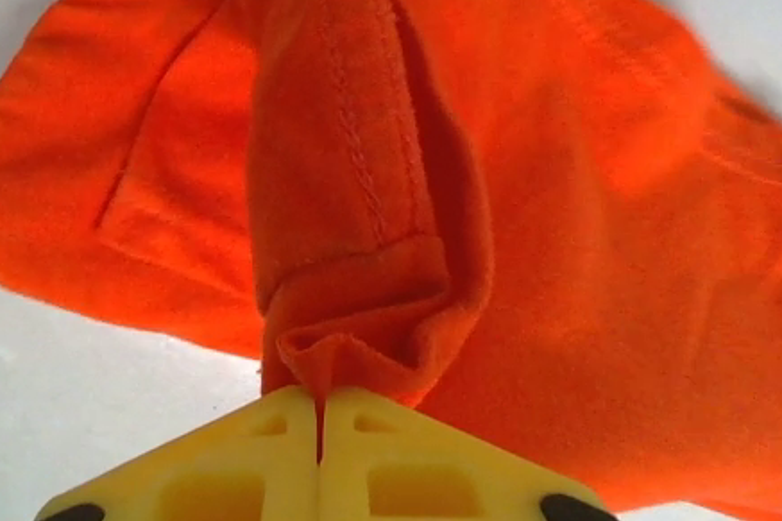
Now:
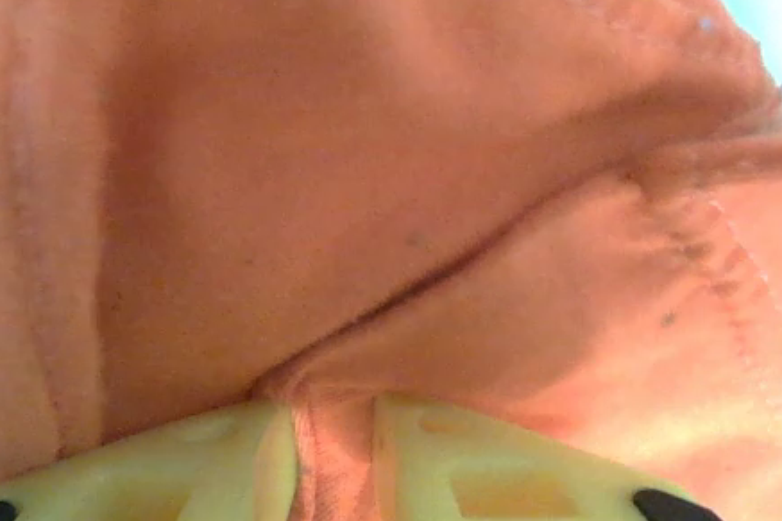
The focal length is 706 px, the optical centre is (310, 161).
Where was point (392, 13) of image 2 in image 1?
out of view
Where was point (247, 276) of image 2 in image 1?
out of view
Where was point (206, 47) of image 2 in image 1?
out of view
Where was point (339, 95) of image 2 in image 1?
out of view
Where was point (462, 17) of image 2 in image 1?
out of view
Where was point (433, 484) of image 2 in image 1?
on the gripper
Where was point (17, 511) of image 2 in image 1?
on the gripper
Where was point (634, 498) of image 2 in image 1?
on the gripper
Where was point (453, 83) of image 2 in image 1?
out of view
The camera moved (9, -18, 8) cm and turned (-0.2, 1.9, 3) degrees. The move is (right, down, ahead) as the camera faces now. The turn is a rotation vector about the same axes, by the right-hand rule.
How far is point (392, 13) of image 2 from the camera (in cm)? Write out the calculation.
In image 1: out of view, so can't triangulate
Estimated depth ~ 7.8 cm
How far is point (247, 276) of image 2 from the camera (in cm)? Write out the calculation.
In image 1: out of view, so can't triangulate
Estimated depth ~ 8.1 cm
